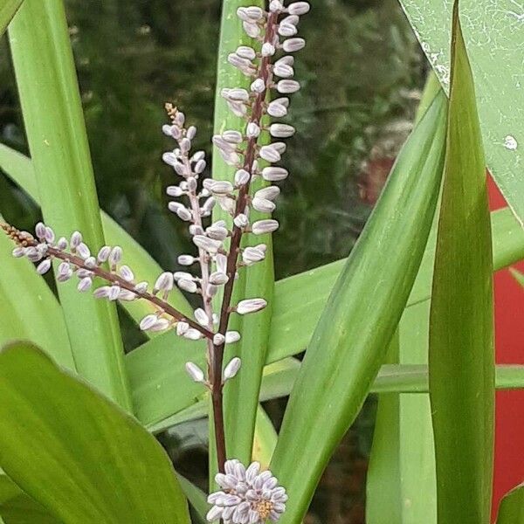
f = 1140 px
[request] What's the grasp width for the small flower cluster at pixel (246, 495) in centimetres?
[reply] 5 cm
